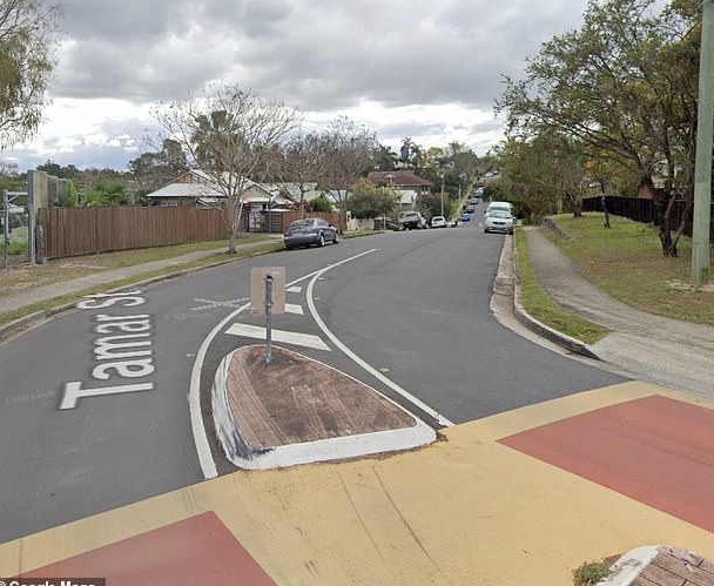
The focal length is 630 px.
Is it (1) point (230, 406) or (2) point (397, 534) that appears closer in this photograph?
(2) point (397, 534)

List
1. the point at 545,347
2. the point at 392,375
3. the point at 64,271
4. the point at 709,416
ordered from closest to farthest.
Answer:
1. the point at 709,416
2. the point at 392,375
3. the point at 545,347
4. the point at 64,271

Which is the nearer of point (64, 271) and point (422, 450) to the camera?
point (422, 450)

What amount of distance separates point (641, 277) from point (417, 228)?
44.1 m

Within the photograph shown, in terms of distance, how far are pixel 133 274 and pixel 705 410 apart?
16267mm

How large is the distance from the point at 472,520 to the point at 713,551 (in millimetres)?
1426

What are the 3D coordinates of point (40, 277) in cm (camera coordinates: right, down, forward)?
(-898, -43, 1791)

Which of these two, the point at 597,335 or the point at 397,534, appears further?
the point at 597,335

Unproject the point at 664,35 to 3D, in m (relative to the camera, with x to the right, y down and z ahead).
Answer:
(7.70, -6.45, 15.70)

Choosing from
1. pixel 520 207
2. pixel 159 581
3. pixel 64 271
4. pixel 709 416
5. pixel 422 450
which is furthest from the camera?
pixel 520 207

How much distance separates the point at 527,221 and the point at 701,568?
5912 centimetres

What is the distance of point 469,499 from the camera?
4.46 meters

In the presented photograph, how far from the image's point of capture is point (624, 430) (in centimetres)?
585

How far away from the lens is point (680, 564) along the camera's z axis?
3.51 metres

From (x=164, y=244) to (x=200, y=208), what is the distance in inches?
189

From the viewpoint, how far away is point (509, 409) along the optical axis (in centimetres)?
647

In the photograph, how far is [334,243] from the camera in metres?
31.9

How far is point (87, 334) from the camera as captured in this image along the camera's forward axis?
35.1 feet

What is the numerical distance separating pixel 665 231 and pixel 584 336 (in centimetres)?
1110

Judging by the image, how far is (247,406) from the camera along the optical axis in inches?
244

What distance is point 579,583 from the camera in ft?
11.3

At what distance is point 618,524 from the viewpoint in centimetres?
410

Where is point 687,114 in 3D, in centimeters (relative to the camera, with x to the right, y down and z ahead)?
(872, -471, 1651)
